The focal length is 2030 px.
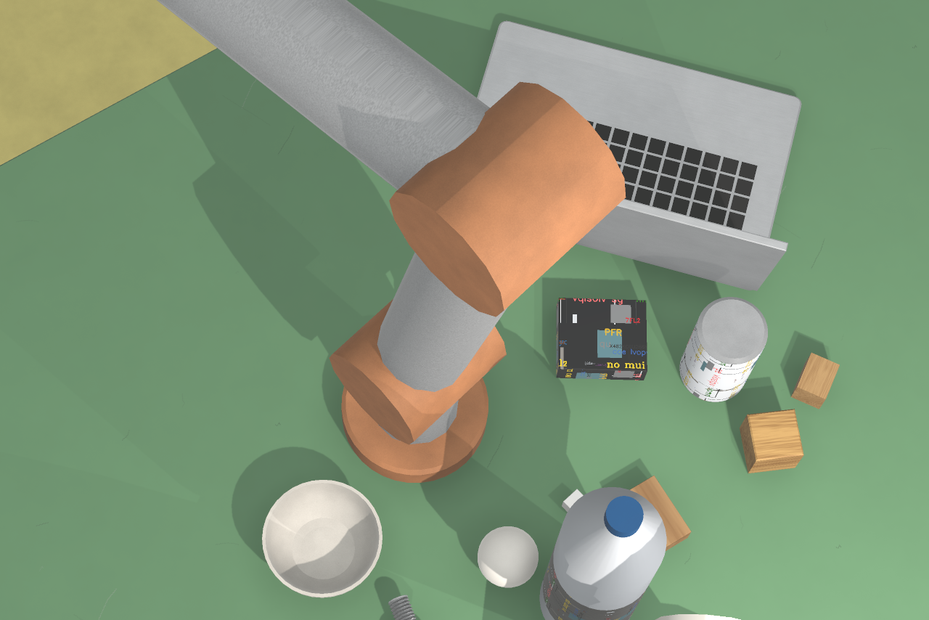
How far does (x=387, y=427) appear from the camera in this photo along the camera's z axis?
1806 mm

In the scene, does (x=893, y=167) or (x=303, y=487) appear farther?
(x=893, y=167)

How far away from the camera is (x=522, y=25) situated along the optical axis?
82.34 inches

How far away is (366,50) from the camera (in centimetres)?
135.6

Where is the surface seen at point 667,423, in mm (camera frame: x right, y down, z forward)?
(196, 110, 1960)

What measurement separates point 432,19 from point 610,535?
698 mm

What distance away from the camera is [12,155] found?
2.844 m

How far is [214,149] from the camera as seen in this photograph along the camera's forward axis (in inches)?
80.37

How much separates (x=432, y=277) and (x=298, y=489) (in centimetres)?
48.7

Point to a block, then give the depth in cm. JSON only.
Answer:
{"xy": [815, 380], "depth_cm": 194.8}

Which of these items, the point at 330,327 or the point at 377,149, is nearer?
the point at 377,149

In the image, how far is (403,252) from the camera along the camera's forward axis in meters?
2.011

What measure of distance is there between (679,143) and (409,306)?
587mm

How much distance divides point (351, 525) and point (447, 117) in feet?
2.199

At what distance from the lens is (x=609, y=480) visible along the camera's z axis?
76.29 inches

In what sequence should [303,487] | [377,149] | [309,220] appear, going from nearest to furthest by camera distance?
1. [377,149]
2. [303,487]
3. [309,220]

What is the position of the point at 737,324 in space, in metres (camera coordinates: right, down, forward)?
(0.252, 0.014, 1.868)

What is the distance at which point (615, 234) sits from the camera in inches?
76.07
